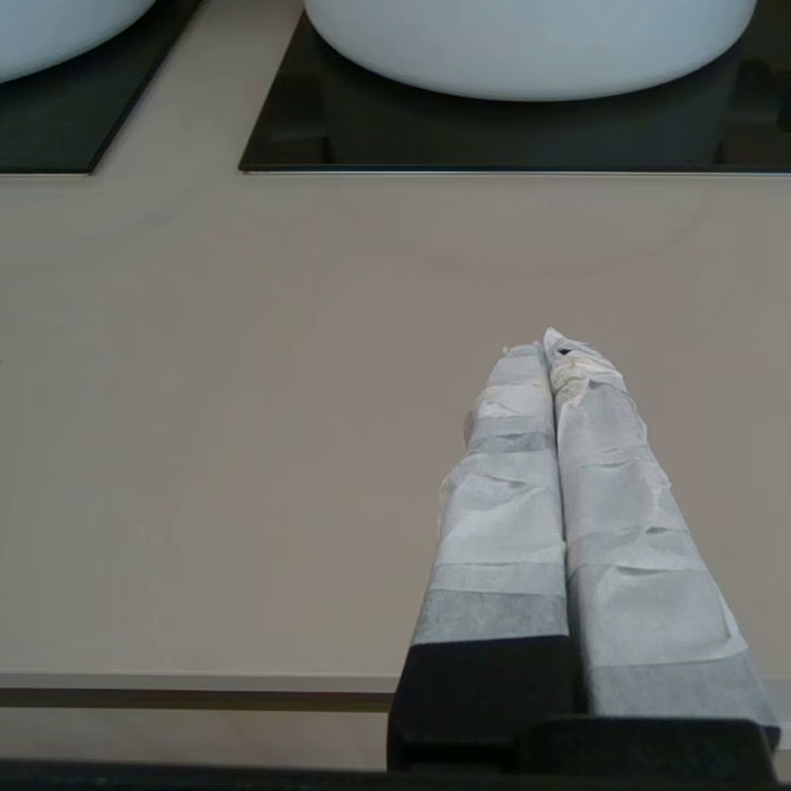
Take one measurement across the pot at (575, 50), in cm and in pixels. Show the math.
Physical span ≈ 22.7 cm
Endpoints: (338, 50), (724, 50)
Span in the image = 724 − 338 = 386 px
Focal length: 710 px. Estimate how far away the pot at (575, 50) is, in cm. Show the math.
Depth = focal length × physical span / span in the image = 710 × 22.7 / 386 = 41.8 cm
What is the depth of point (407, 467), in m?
0.252
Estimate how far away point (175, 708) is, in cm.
20.4
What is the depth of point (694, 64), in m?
0.406
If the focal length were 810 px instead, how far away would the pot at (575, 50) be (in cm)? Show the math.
Depth = focal length × physical span / span in the image = 810 × 22.7 / 386 = 47.6 cm
